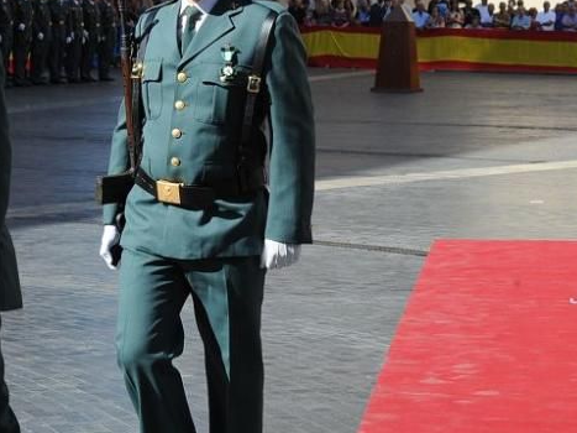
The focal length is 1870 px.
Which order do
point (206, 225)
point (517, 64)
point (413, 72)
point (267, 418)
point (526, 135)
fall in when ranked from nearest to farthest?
point (206, 225) → point (267, 418) → point (526, 135) → point (413, 72) → point (517, 64)

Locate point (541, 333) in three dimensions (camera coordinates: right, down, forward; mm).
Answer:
(1317, 607, 9717)

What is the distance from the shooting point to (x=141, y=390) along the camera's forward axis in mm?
5602

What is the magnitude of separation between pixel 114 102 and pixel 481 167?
450 inches

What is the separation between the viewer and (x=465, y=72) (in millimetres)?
43635

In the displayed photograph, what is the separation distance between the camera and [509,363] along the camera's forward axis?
8.88 meters

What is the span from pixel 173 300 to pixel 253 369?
0.33 meters

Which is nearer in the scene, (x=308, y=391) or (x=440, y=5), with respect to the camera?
(x=308, y=391)

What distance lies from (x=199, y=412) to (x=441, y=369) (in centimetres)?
147

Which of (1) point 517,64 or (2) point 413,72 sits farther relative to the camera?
(1) point 517,64

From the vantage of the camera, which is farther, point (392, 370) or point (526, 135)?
point (526, 135)

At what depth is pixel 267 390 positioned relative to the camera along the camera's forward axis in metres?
8.17

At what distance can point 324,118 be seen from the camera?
86.7 ft

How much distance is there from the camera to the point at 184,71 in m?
5.66

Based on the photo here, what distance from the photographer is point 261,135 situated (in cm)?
573

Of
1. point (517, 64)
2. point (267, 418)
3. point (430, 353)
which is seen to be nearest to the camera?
point (267, 418)

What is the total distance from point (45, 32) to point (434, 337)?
82.0ft

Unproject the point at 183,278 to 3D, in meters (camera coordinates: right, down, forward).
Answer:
(-0.32, 0.19, 5.70)

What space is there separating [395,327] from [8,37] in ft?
75.9

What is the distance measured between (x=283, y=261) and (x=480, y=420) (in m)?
2.27

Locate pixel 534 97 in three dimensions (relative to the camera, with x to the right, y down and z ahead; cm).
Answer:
(440, -214, 3340)

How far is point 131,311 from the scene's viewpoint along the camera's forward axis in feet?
18.5

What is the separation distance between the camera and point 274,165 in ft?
18.5
